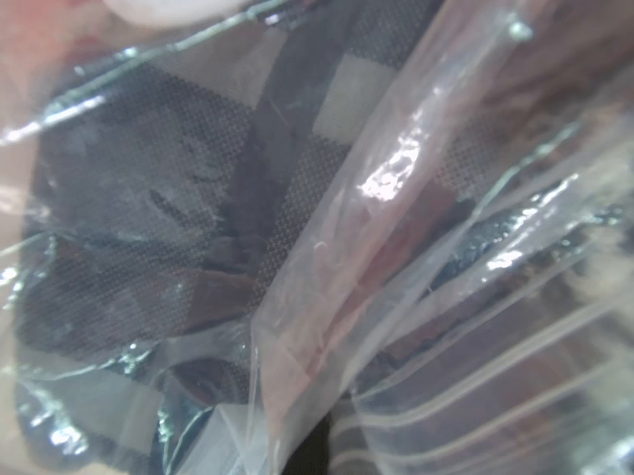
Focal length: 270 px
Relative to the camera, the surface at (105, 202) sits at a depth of 9.2cm.
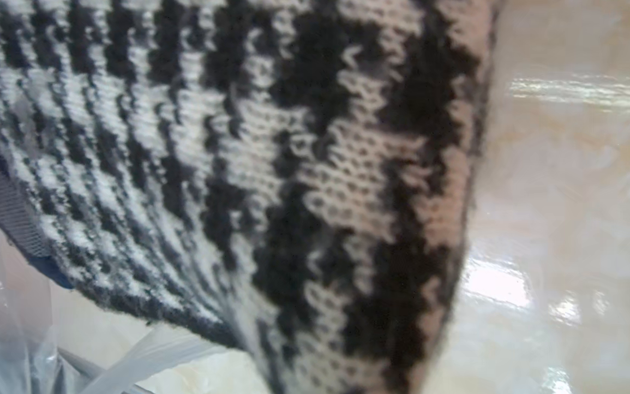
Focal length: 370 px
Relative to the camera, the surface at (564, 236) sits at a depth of 18.3cm.
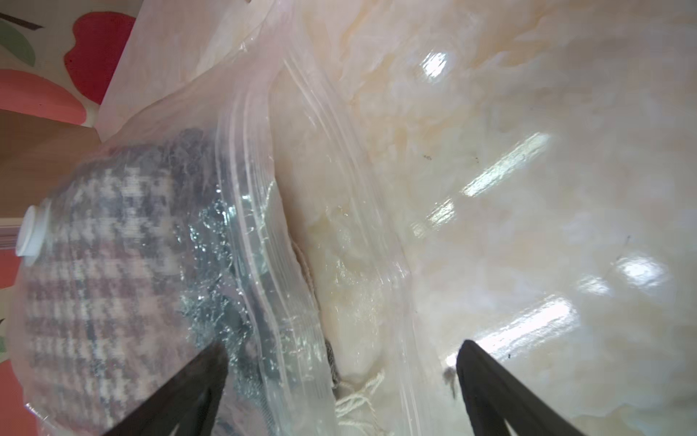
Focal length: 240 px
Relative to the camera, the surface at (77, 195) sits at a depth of 15.9cm.
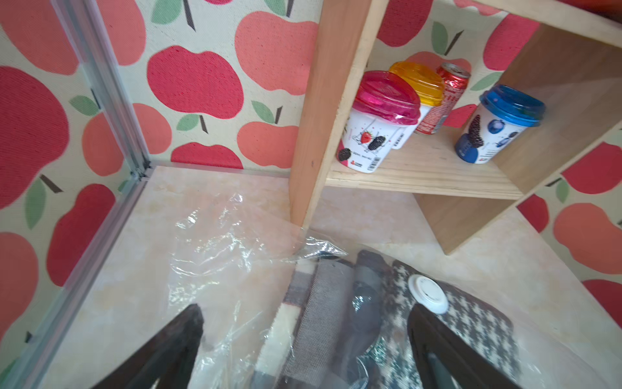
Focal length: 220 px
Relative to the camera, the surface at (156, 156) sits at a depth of 56.5cm.
